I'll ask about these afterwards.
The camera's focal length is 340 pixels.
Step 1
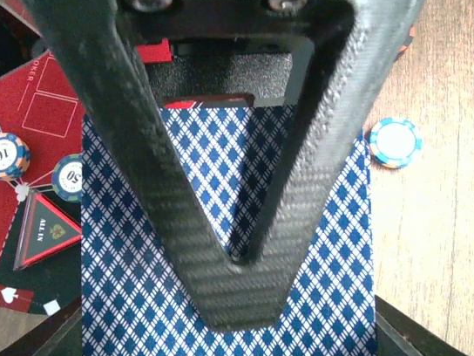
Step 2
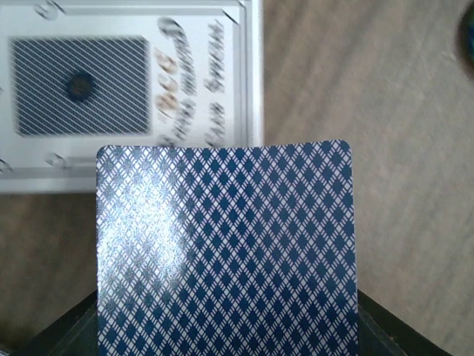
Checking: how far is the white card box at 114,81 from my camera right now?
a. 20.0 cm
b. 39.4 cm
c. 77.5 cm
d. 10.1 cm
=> d. 10.1 cm
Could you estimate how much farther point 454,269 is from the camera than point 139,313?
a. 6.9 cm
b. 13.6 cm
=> a. 6.9 cm
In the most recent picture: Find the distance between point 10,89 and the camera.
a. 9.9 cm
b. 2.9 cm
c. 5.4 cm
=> a. 9.9 cm
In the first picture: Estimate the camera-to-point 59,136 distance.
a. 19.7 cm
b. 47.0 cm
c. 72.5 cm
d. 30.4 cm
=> d. 30.4 cm
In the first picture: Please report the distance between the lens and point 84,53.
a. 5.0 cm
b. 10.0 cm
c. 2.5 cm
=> a. 5.0 cm
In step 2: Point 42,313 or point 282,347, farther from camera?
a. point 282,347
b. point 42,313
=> b. point 42,313
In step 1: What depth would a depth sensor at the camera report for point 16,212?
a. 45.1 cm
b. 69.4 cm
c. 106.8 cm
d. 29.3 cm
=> d. 29.3 cm
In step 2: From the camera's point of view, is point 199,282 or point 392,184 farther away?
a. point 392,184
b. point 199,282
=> a. point 392,184
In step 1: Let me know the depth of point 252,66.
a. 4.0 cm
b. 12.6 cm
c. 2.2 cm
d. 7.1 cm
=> b. 12.6 cm
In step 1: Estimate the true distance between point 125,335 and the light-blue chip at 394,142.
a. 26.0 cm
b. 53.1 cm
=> a. 26.0 cm
